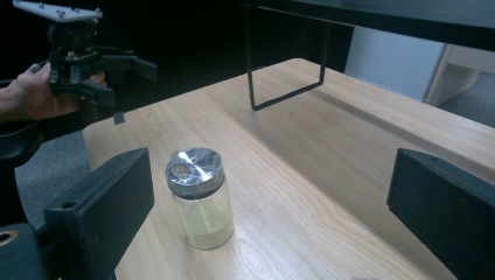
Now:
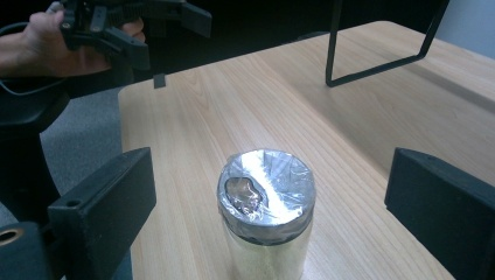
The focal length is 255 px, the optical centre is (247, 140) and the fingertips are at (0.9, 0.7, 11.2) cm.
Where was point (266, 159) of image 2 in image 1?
[193, 152]
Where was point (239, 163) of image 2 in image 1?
[178, 156]
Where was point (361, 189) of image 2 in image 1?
[274, 177]
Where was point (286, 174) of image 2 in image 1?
[205, 158]
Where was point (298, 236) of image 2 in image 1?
[215, 191]
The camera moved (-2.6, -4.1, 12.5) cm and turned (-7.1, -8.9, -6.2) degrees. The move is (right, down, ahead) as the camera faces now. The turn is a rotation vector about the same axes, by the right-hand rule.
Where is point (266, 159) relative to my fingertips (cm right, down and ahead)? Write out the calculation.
Same point in image 1: (193, 152)
Lens distortion: small
Corrected for the turn = (193, 152) rotated by (7.1, 8.9, 6.2) degrees = (234, 117)
Parallax in y = 117 - 159 = -42 px
Pixels from centre = 117 - 140 = -23 px
Depth = (focal length * move down - pixels from centre * move ahead) / parallax = (255 * (-4.1) - (-23) * 12.5) / (-42) = (-1045.5 - (-287.5)) / (-42) = -758 / (-42) = 18.0 cm
Right of the camera = (x - centre x) * depth / focal length = (266 - 247) * 18.0 / 255 = 1.3 cm
Down from the camera = (y - centre y) * depth / focal length = (159 - 140) * 18.0 / 255 = 1.3 cm
Offset = (right, down, depth) - fingertips = (1.3, 1.3, 18.0) - (0.9, 0.7, 11.2) = (0.4, 0.6, 6.8) cm
Would the fingertips close on that exact spot? no
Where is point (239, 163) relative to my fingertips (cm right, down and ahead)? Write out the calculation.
Same point in image 1: (178, 156)
Lens distortion: small
Corrected for the turn = (178, 156) rotated by (7.1, 8.9, 6.2) degrees = (219, 119)
Parallax in y = 119 - 163 = -44 px
Pixels from centre = 119 - 140 = -21 px
Depth = (focal length * move down - pixels from centre * move ahead) / parallax = (255 * (-4.1) - (-21) * 12.5) / (-44) = (-1045.5 - (-262.5)) / (-44) = -783 / (-44) = 17.8 cm
Right of the camera = (x - centre x) * depth / focal length = (239 - 247) * 17.8 / 255 = -0.6 cm
Down from the camera = (y - centre y) * depth / focal length = (163 - 140) * 17.8 / 255 = 1.6 cm
Offset = (right, down, depth) - fingertips = (-0.6, 1.6, 17.8) - (0.9, 0.7, 11.2) = (-1.5, 0.9, 6.6) cm
Would the fingertips close on that exact spot? no
